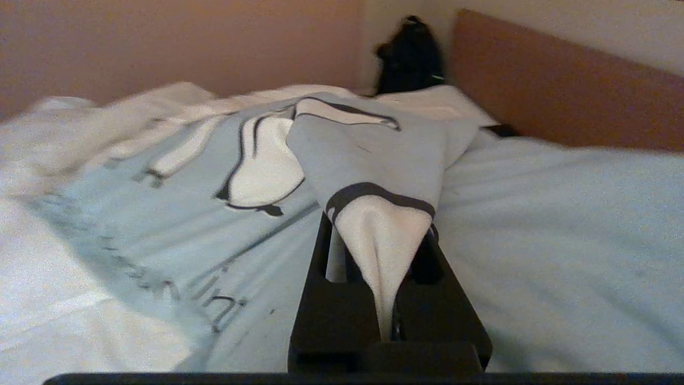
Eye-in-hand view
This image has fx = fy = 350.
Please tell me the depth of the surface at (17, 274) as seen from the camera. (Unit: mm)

811 millimeters or so.

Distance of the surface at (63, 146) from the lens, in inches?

It's about 45.8 inches away.

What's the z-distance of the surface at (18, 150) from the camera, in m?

Somewhere near 1.143 meters.

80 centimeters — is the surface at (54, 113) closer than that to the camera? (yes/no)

No.

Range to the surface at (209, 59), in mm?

Roughly 2004 millimeters.

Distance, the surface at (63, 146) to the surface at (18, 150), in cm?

The distance is about 13.1 centimeters.

